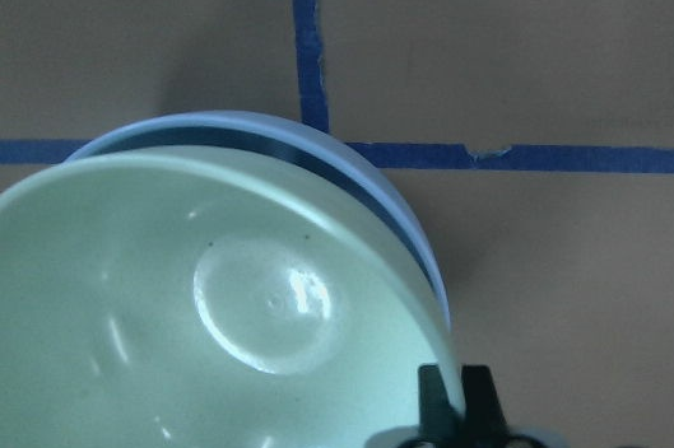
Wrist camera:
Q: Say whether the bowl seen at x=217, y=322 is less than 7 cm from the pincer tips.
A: no
